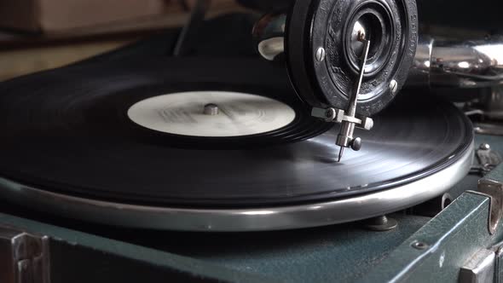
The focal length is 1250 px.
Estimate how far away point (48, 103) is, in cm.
61.9
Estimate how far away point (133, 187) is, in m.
0.513
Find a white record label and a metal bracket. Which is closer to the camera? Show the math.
White record label: at (211, 113), depth ≈ 62.2 cm
Metal bracket: at (343, 117), depth ≈ 53.8 cm
Compare the depths: 53.8 < 62.2
Closer: metal bracket
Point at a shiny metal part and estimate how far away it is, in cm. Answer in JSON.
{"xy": [352, 106], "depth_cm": 54.0}
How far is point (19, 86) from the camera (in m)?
0.652
